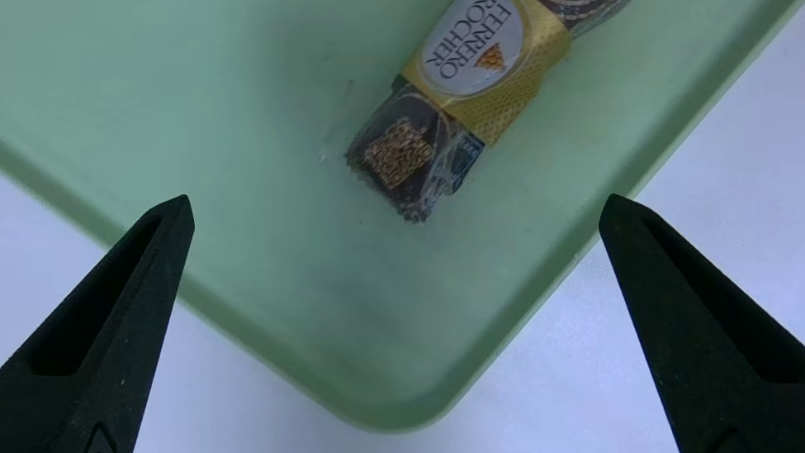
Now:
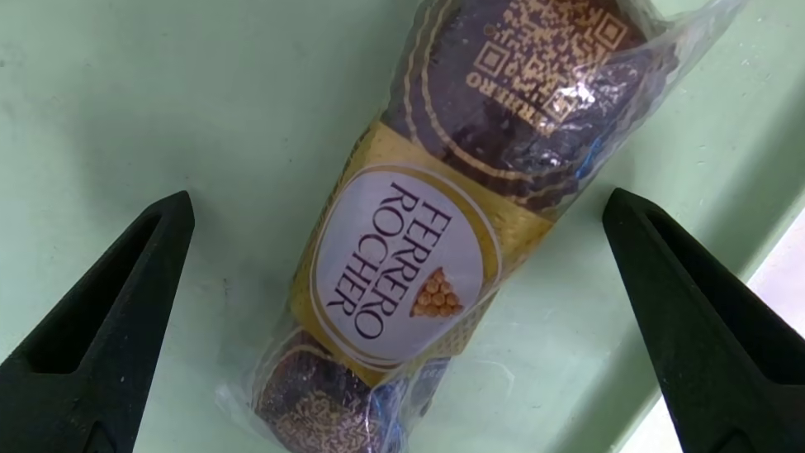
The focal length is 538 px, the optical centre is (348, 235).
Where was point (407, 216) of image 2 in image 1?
[487, 11]
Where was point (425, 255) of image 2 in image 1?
[491, 35]
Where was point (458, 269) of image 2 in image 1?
[508, 45]
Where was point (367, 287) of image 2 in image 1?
[453, 49]
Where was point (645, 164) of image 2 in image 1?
[632, 62]
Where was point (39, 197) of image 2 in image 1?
out of view
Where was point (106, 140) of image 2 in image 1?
out of view
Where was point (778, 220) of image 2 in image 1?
[709, 113]
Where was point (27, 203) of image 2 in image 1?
[247, 1]
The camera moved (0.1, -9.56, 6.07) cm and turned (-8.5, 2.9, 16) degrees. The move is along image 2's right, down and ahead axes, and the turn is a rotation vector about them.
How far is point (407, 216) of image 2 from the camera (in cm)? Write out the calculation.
Same point in image 1: (487, 11)
Lens distortion: small
With the camera's turn undone = (487, 11) rotated by (8.5, -2.9, -16) degrees = (386, -115)
Shift in y = -115 − 216 = -331 px
Pixels from centre = -115 − 235 = -350 px
Depth = (focal length × move down − pixels from centre × move ahead) ÷ shift = (538 × (-9.56) − (-350) × 6.07) ÷ (-331) = (-5143.28 − (-2124.5)) ÷ (-331) = -3018.78 ÷ (-331) = 9.1 cm
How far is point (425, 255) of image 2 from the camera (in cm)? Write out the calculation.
Same point in image 1: (491, 35)
Lens distortion: small
With the camera's turn undone = (491, 35) rotated by (8.5, -2.9, -16) degrees = (396, -89)
Shift in y = -89 − 255 = -344 px
Pixels from centre = -89 − 235 = -324 px
Depth = (focal length × move down − pixels from centre × move ahead) ÷ shift = (538 × (-9.56) − (-324) × 6.07) ÷ (-344) = (-5143.28 − (-1966.68)) ÷ (-344) = -3176.6 ÷ (-344) = 9.2 cm
